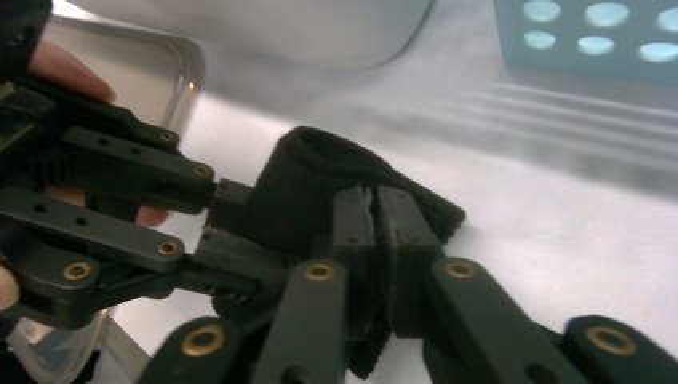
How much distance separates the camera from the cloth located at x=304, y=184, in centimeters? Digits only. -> 10.7
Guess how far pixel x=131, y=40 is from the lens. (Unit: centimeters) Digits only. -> 25.3
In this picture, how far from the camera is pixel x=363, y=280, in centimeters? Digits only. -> 7.3
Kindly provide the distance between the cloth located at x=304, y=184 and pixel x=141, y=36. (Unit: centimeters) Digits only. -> 22.1
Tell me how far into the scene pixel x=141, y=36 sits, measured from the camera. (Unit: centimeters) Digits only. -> 24.8
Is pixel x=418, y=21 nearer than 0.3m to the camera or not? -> yes
